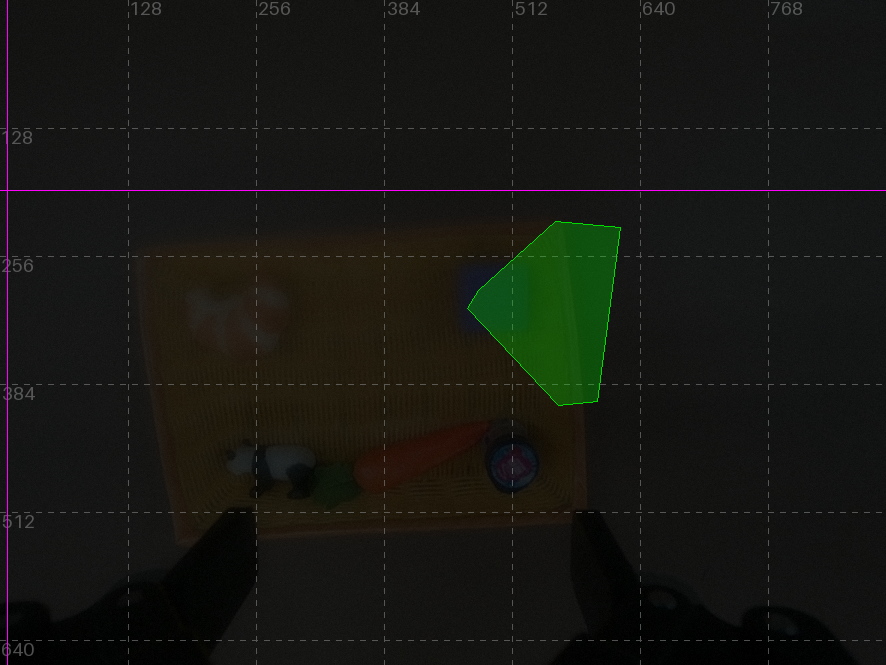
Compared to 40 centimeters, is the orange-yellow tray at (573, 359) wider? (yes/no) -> No
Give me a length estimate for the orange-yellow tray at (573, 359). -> 39.7 centimeters
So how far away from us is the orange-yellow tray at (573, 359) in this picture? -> 48.6 centimeters
